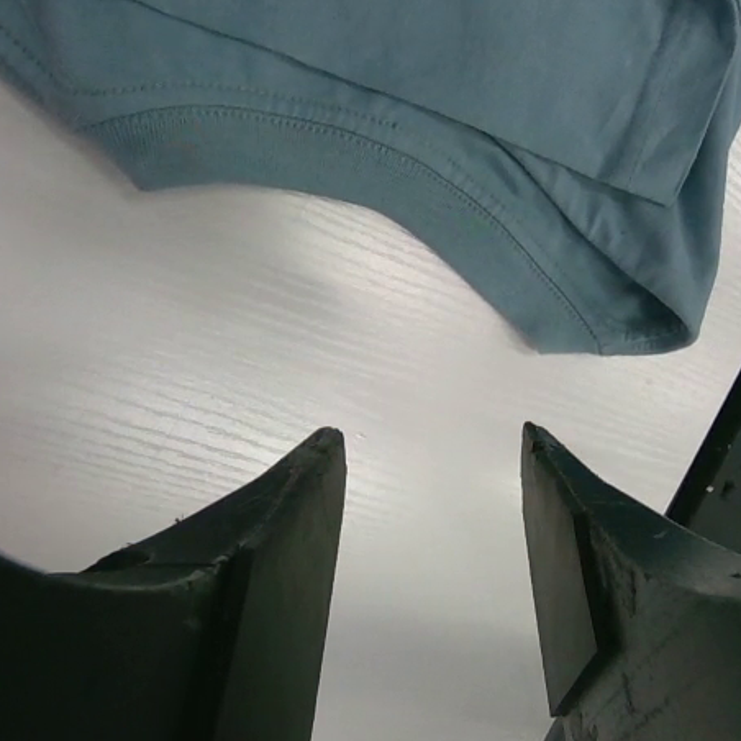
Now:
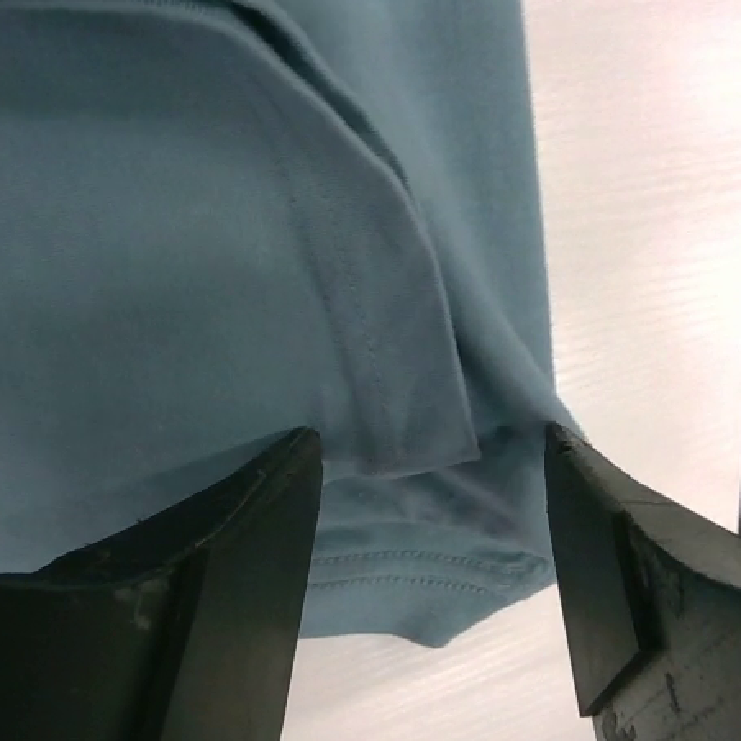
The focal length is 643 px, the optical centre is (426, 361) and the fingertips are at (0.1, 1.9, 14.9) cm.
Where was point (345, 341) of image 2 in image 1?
[651, 79]
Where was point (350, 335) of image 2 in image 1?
[656, 77]
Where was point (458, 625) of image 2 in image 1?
[558, 343]
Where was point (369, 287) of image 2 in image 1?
[687, 55]
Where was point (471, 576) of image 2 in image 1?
[585, 311]
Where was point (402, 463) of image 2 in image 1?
[633, 177]
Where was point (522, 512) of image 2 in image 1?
[658, 264]
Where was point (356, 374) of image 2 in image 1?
[643, 104]
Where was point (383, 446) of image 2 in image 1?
[630, 159]
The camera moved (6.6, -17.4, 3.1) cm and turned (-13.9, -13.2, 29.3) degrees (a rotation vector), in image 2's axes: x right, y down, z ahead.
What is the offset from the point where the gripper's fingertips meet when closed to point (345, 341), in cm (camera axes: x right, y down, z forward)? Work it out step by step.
Same point in image 1: (651, 79)
Lens distortion: small
With the camera's turn undone = (651, 79) rotated by (13.9, 13.2, -29.3) degrees = (617, -315)
Disparity in y = -315 − 341 = -656 px
Pixels from centre = -315 − 361 = -676 px
Depth = (focal length × move down − pixels from centre × move ahead) / disparity = (643 × (-17.4) − (-676) × 3.1) / (-656) = (-11188.2 − (-2095.6)) / (-656) = -9092.6 / (-656) = 13.9 cm
Right of the camera = (x − centre x) × depth / focal length = (345 − 426) × 13.9 / 643 = -1.8 cm
Down from the camera = (y − centre y) × depth / focal length = (341 − 361) × 13.9 / 643 = -0.4 cm
Offset = (right, down, depth) − fingertips = (-1.8, -0.4, 13.9) − (0.1, 1.9, 14.9) = (-1.9, -2.3, -1.0) cm
Between the fingers? no
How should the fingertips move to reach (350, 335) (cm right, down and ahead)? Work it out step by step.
Same point in image 1: (656, 77)
Lens distortion: small
With the camera's turn undone = (656, 77) rotated by (13.9, 13.2, -29.3) degrees = (622, -322)
Disparity in y = -322 − 335 = -657 px
Pixels from centre = -322 − 361 = -683 px
Depth = (focal length × move down − pixels from centre × move ahead) / disparity = (643 × (-17.4) − (-683) × 3.1) / (-657) = (-11188.2 − (-2117.3)) / (-657) = -9070.9 / (-657) = 13.8 cm
Right of the camera = (x − centre x) × depth / focal length = (350 − 426) × 13.8 / 643 = -1.6 cm
Down from the camera = (y − centre y) × depth / focal length = (335 − 361) × 13.8 / 643 = -0.6 cm
Offset = (right, down, depth) − fingertips = (-1.6, -0.6, 13.8) − (0.1, 1.9, 14.9) = (-1.7, -2.5, -1.1) cm
Between the fingers? no
